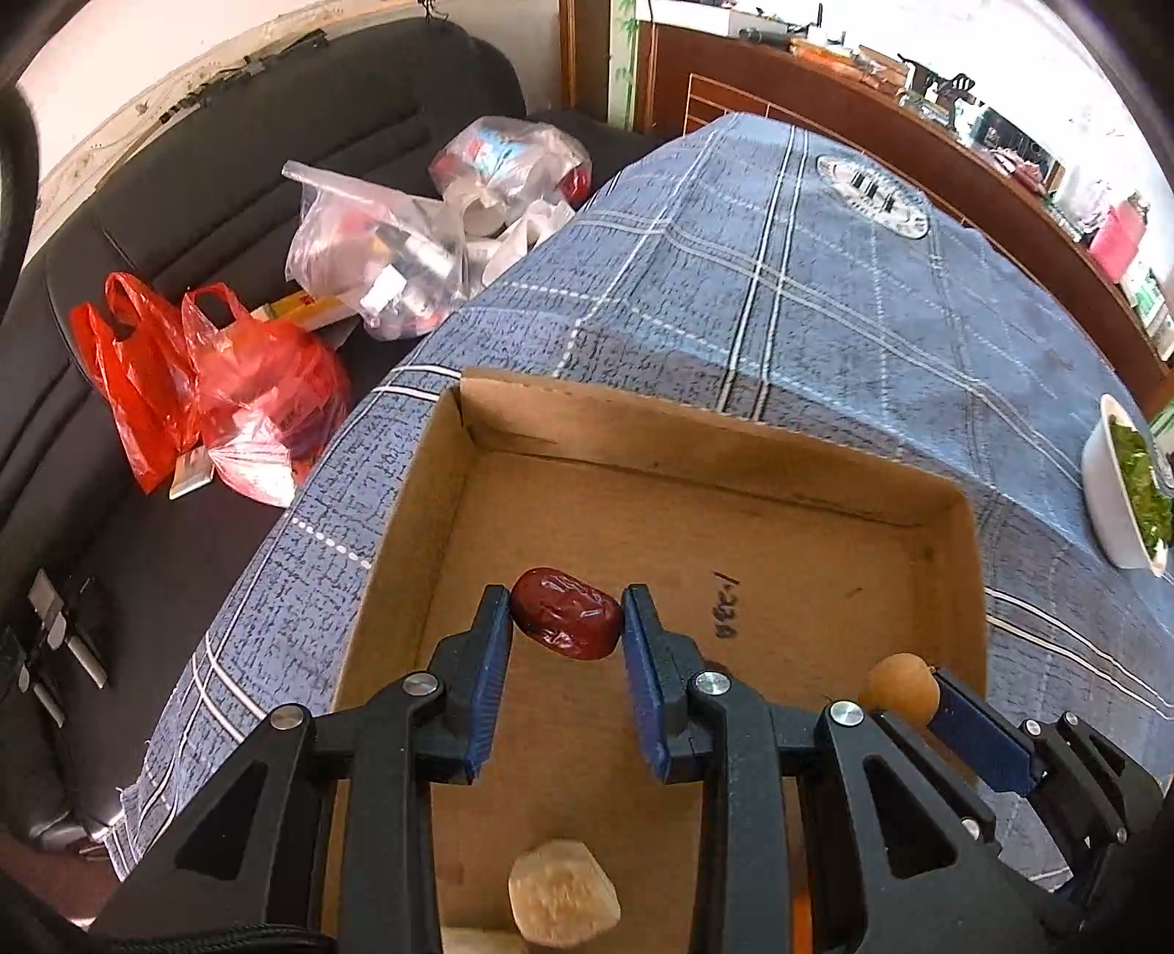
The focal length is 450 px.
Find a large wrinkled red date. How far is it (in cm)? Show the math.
Location: (564, 614)
Endpoints: (549, 647), (581, 582)
Size in the image = √((581 - 549)² + (647 - 582)²) = 72 px
Physical size ≈ 1.9 cm
Depth = focal length · physical size / size in the image = 450 · 1.9 / 72 = 11.9 cm
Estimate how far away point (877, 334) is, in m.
0.208
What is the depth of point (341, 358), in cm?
59.3
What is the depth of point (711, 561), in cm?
14.8
